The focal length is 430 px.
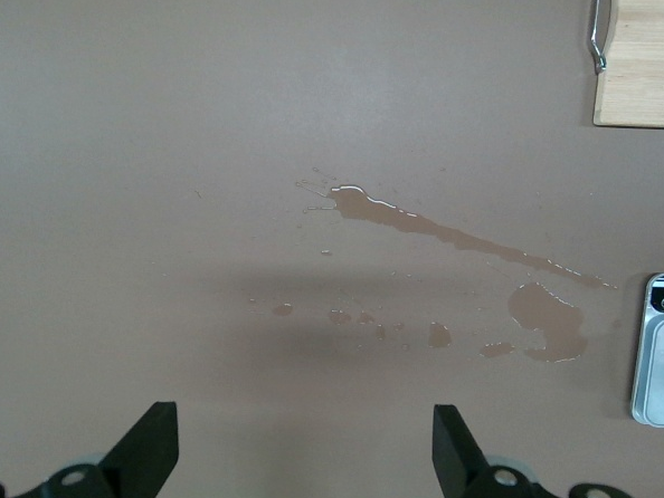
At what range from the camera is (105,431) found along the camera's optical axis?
61.1 centimetres

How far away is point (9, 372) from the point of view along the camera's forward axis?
0.60 metres

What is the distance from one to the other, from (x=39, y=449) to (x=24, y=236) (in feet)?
1.02

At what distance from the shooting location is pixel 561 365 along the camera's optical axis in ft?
1.88

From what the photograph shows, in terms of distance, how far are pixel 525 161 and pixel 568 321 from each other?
0.711 ft

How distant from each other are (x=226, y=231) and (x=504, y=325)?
1.256 feet

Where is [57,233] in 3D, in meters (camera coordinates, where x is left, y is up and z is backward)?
(0.360, 0.020, -0.566)

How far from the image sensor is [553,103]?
51.7cm

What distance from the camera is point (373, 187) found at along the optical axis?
54.2 cm

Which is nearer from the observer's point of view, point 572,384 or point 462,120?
point 462,120

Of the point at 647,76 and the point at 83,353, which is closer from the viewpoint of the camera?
the point at 647,76

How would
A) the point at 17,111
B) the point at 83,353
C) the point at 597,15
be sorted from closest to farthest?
the point at 597,15 → the point at 17,111 → the point at 83,353

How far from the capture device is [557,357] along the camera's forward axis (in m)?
0.57

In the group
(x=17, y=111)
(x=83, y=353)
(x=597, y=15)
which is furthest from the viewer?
(x=83, y=353)

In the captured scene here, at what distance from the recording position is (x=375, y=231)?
55.1 cm

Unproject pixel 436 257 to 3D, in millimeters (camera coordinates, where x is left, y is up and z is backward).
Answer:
(-134, -11, -554)

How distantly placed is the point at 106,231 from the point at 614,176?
64.7cm

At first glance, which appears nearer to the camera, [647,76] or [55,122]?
[647,76]

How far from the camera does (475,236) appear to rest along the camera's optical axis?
548 mm

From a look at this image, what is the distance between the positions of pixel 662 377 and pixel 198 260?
608mm

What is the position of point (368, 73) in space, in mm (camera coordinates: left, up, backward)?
(-44, 212, -519)

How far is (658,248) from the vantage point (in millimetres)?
541

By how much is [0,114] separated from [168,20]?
0.804ft
